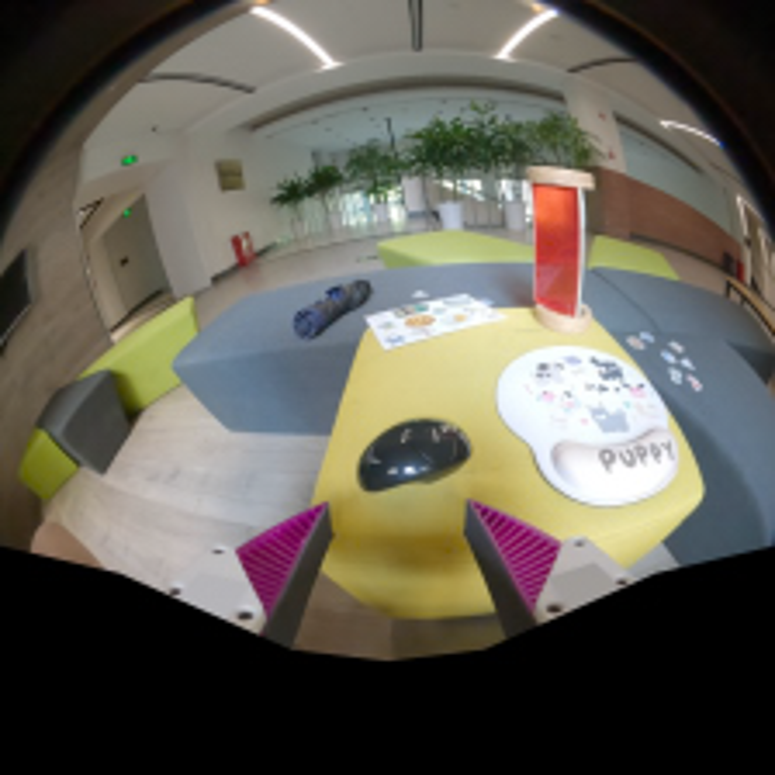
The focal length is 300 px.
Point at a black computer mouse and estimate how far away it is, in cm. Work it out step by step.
Location: (413, 451)
Edge pixels: (360, 462), (468, 440)
Span in the image = √((468 − 360)² + (462 − 440)²) = 110 px
Real span ≈ 9.9 cm
Depth = focal length × real span / span in the image = 300 × 9.9 / 110 = 27.0 cm
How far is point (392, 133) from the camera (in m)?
4.652
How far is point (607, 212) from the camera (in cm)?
293.5
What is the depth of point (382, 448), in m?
0.261
